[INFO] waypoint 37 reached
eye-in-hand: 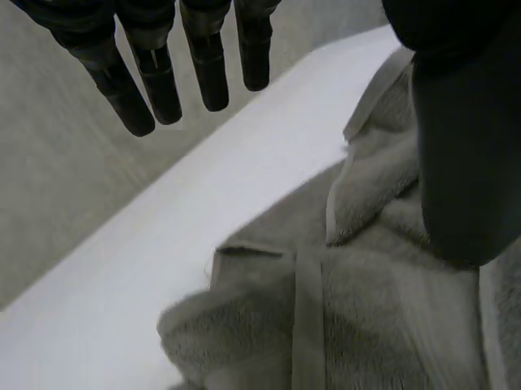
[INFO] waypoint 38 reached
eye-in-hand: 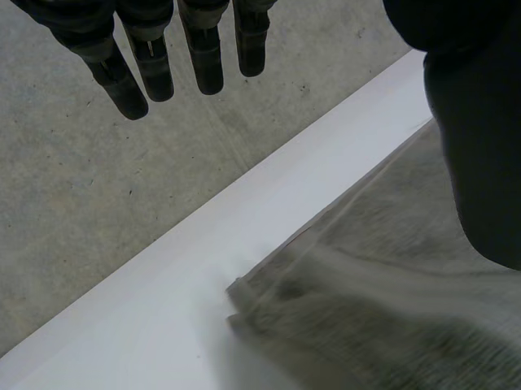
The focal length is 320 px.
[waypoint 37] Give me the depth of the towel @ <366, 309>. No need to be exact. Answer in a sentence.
The towel @ <366, 309> lies at roughly 0.19 m from the camera.
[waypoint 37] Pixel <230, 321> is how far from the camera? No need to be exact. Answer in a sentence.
Pixel <230, 321> sits 0.22 m from the camera.
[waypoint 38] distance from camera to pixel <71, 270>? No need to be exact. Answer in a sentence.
The z-distance from the camera to pixel <71, 270> is 0.55 m.
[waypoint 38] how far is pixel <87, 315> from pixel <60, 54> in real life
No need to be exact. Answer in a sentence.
The distance separating pixel <60, 54> and pixel <87, 315> is roughly 0.41 m.
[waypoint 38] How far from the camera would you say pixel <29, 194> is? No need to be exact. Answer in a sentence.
The camera's distance to pixel <29, 194> comes out to 0.51 m.
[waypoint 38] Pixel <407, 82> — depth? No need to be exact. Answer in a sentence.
Relative to the camera, pixel <407, 82> sits at a depth of 0.59 m.
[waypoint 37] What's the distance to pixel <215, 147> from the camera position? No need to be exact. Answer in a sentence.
Pixel <215, 147> appears at a camera distance of 0.68 m.
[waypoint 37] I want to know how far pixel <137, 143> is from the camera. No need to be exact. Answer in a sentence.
The depth of pixel <137, 143> is 0.67 m.
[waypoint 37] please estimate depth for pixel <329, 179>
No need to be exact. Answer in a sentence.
The camera is separated from pixel <329, 179> by 0.32 m.
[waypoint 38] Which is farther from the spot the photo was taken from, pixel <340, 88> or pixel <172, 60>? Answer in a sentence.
Of pixel <340, 88> and pixel <172, 60>, the more distant from the viewpoint is pixel <340, 88>.
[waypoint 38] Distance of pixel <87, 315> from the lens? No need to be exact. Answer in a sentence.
Pixel <87, 315> appears at a camera distance of 0.47 m.
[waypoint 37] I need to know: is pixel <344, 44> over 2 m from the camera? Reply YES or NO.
NO.
